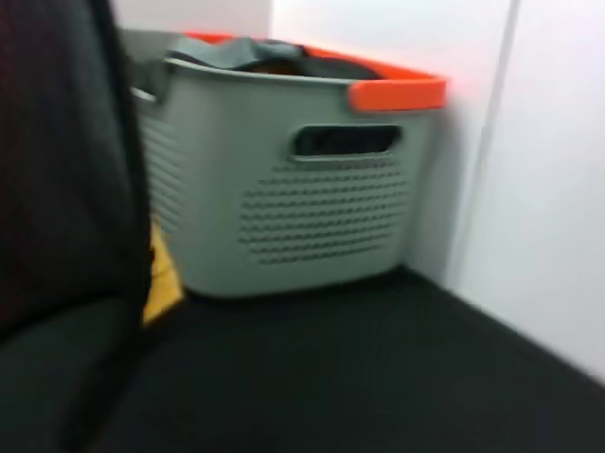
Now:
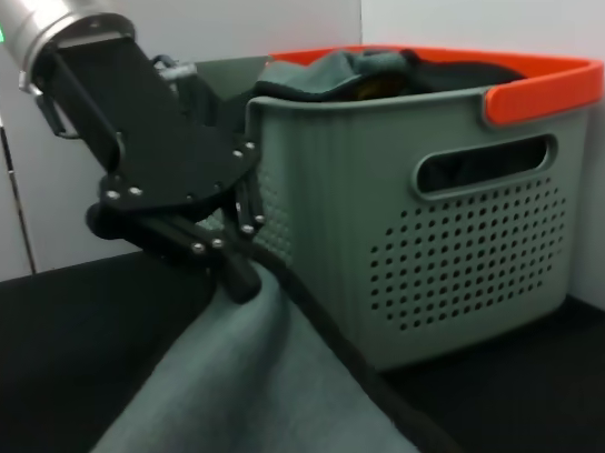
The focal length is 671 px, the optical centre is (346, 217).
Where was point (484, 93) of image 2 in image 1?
[350, 84]
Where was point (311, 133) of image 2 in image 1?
[209, 91]
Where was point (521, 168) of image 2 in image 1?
[373, 149]
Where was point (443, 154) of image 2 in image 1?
[313, 127]
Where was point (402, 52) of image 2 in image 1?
[295, 46]
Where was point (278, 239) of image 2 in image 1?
[173, 179]
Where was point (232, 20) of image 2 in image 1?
out of view
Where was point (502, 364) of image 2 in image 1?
[337, 303]
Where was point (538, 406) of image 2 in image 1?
[357, 332]
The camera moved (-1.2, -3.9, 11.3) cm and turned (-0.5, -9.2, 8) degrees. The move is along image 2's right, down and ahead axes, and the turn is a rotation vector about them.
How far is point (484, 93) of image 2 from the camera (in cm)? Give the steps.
Same point in image 1: (350, 84)
Lens distortion: small
Corrected for the turn = (350, 84) rotated by (0.5, 9.2, -8) degrees = (439, 69)
Parallax in x = 439 - 484 = -45 px
Pixels from centre = 439 - 346 = 93 px
Depth = (focal length · move right - pixels from centre · move ahead) / parallax = (671 · (-1.2) - 93 · 11.3) / (-45) = (-805.2 - 1050.9) / (-45) = -1856.1 / (-45) = 41.2 cm
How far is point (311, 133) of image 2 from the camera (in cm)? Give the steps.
Same point in image 1: (209, 91)
Lens distortion: small
Corrected for the turn = (209, 91) rotated by (0.5, 9.2, -8) degrees = (302, 100)
Parallax in y = 100 - 133 = -33 px
Pixels from centre = 100 - 217 = -117 px
Depth = (focal length · move down - pixels from centre · move ahead) / parallax = (671 · (-3.9) - (-117) · 11.3) / (-33) = (-2616.9 - (-1322.1)) / (-33) = -1294.8 / (-33) = 39.2 cm
